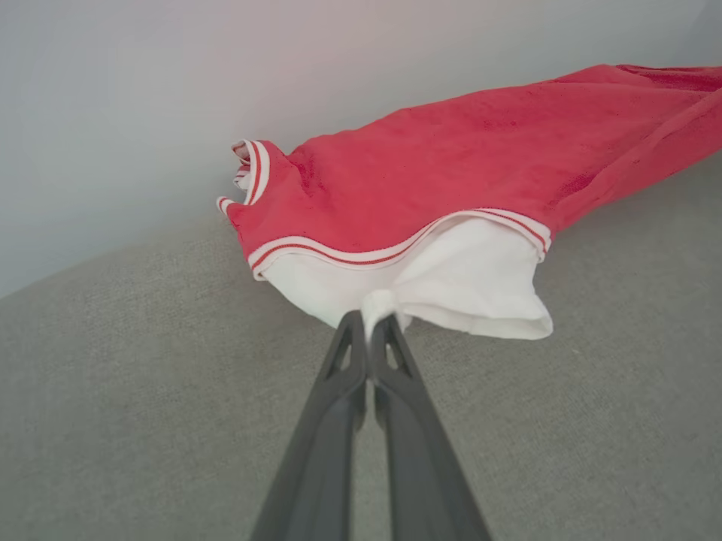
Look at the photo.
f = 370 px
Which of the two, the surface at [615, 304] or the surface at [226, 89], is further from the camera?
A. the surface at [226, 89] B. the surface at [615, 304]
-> A.
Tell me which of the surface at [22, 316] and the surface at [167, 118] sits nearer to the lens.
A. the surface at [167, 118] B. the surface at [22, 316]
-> B.
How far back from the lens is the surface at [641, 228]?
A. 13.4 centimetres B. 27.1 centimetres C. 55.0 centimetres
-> B.
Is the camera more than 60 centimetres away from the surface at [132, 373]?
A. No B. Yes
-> A.
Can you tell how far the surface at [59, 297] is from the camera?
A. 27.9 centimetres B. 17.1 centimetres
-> A.
